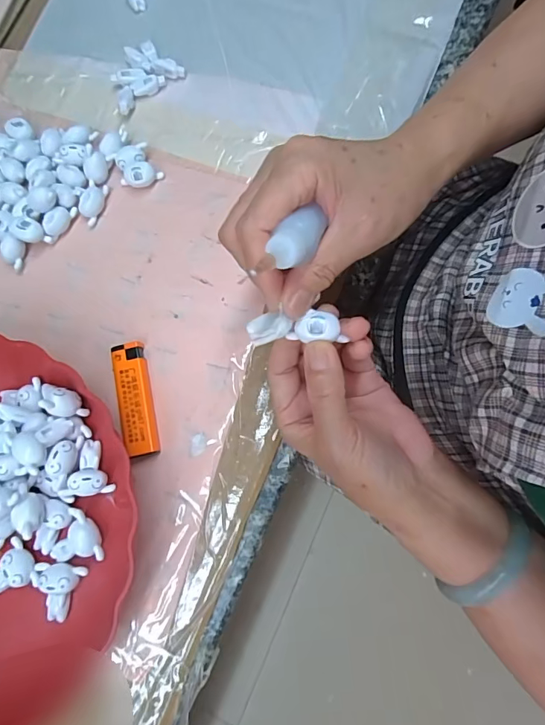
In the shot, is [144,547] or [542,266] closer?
[542,266]

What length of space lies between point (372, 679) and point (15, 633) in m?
0.999

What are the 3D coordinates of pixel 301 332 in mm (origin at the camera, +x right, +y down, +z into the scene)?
(15, -17, 223)

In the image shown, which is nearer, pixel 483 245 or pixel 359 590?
pixel 483 245

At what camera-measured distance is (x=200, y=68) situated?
344 millimetres

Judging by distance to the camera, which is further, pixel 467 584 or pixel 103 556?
pixel 103 556

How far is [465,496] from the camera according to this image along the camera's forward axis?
252mm

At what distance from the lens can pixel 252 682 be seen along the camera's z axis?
97.6 cm

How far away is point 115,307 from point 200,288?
67mm

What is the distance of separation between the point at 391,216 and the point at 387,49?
0.235m

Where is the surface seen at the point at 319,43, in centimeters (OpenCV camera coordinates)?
(4.0, -27.5, 34.4)

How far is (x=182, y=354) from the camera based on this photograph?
310 millimetres

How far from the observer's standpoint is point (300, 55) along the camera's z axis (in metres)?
0.343

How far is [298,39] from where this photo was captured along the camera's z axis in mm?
348

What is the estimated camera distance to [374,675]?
1.023 meters

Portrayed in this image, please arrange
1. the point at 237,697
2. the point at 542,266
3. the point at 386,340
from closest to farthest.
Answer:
the point at 542,266, the point at 386,340, the point at 237,697

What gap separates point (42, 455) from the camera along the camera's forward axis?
0.268m

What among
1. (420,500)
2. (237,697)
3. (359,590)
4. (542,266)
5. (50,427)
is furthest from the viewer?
(359,590)

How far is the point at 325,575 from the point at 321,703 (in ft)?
0.799

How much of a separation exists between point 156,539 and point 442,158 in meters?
0.296

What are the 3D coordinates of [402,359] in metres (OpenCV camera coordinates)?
(0.108, -0.004, 0.351)

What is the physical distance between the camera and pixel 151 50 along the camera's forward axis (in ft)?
1.133

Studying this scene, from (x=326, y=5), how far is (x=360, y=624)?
1196mm
